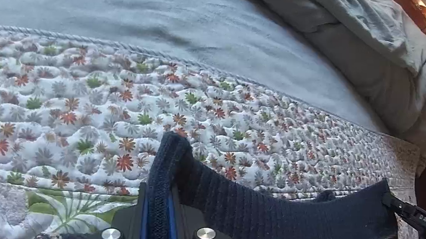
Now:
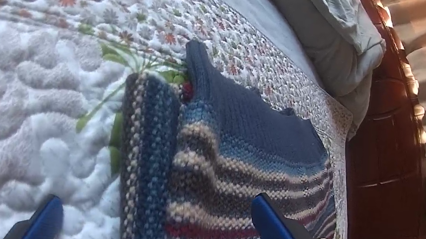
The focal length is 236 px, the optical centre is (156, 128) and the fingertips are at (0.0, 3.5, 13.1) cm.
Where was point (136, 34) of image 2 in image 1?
[74, 170]
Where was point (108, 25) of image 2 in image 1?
[41, 167]
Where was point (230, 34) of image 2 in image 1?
[233, 121]
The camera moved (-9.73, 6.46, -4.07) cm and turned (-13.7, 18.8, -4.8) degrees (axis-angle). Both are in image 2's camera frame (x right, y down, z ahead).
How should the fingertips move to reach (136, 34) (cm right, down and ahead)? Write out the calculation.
In image 1: (74, 170)
Lens distortion: small
Corrected for the turn = (74, 170) rotated by (13.7, -18.8, 4.8) degrees = (-28, 103)
Shift in x = -28 - 136 = -164 px
Pixels from centre = -28 - 156 = -184 px
Depth = (focal length · move right - pixels from centre · move ahead) / shift = (236 · (-9.73) - (-184) · (-4.07)) / (-164) = (-2296.28 - 748.88) / (-164) = -3045.16 / (-164) = 18.6 cm
Right of the camera ≈ -1.7 cm
Down from the camera ≈ -7.9 cm
From the fingertips = (right, down, depth) - fingertips = (-1.7, -7.9, 18.6) - (0.0, 3.5, 13.1) = (-1.7, -11.4, 5.5) cm
Would the fingertips close on that exact spot? no
